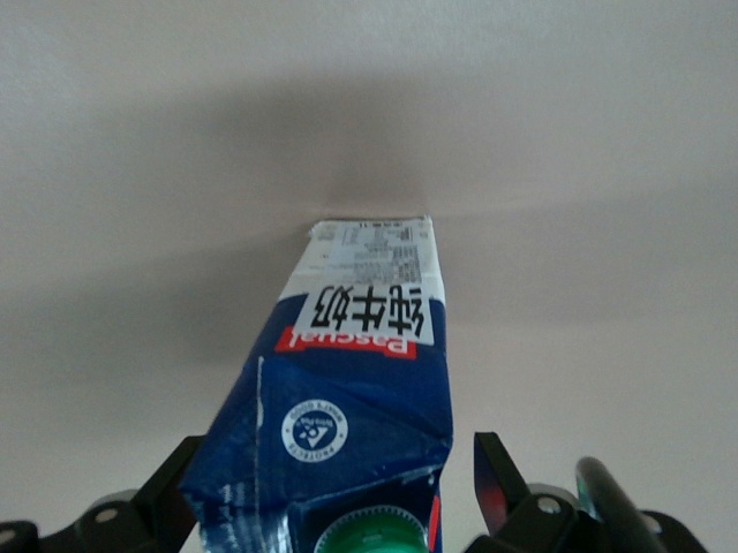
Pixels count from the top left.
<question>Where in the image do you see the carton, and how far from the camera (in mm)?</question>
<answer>(352, 406), 128 mm</answer>
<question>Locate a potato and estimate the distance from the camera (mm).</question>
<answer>Not in the image</answer>
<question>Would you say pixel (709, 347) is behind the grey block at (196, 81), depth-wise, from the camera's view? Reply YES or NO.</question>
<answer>Grey block not found</answer>
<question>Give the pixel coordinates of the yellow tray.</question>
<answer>No yellow tray in this image</answer>
